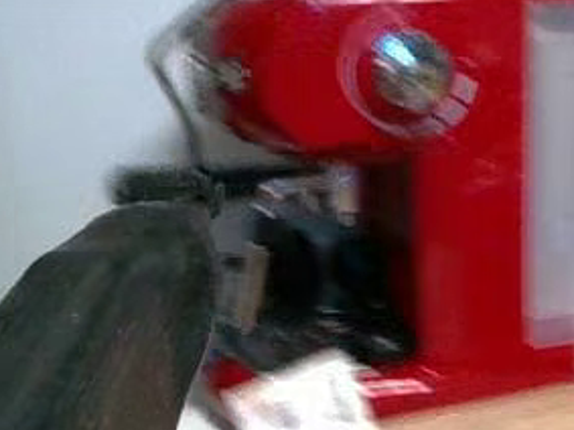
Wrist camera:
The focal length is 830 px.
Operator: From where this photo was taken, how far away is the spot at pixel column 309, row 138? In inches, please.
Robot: roughly 18.9in
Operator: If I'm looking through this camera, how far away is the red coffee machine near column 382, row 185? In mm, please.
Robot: roughly 537mm
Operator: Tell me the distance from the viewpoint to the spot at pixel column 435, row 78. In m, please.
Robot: roughly 0.473m
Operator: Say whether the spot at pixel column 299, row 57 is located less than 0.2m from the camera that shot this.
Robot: no
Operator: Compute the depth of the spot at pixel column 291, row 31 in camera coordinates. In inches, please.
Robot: roughly 18.3in
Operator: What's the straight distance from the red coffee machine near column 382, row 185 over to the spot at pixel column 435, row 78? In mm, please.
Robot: roughly 91mm
